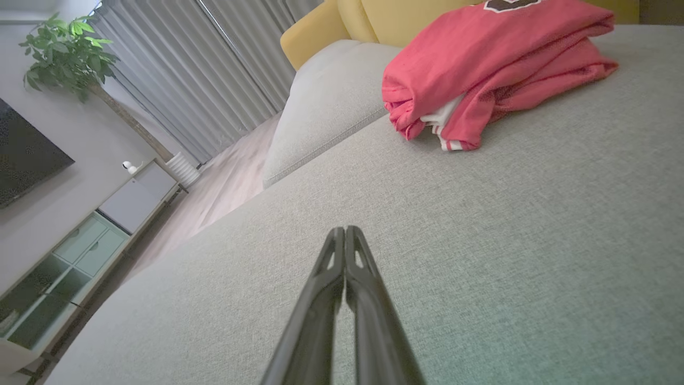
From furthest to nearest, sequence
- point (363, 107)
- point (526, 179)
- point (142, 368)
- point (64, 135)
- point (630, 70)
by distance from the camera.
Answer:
point (64, 135), point (363, 107), point (142, 368), point (630, 70), point (526, 179)

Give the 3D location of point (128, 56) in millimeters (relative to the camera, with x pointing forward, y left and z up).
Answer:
(3050, 2584, 1897)

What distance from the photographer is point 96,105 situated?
2675 millimetres

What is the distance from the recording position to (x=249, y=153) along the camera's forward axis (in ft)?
8.75

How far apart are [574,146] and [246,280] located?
0.996 ft

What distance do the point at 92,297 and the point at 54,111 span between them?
183.4 cm

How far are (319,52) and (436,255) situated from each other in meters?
2.69

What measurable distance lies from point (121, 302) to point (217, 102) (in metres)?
3.66

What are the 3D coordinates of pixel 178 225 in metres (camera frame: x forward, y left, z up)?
(2.181, 1.371, -0.099)

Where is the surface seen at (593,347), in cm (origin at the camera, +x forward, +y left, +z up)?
(11.3, -11.3, -6.1)

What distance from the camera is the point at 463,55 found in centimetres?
22.9

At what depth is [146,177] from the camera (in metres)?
2.53

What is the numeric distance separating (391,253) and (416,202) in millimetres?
52

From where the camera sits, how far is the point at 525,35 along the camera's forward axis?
0.721 ft

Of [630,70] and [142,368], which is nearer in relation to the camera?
[630,70]

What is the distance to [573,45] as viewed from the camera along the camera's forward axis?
0.716 feet

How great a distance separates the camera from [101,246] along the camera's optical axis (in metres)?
1.89

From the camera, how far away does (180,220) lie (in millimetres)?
2247

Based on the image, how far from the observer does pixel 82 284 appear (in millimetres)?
1704

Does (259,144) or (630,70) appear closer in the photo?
(630,70)

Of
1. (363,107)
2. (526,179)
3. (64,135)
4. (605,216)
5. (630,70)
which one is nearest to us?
(605,216)

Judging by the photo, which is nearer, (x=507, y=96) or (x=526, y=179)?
(x=526, y=179)

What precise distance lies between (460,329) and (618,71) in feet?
0.87
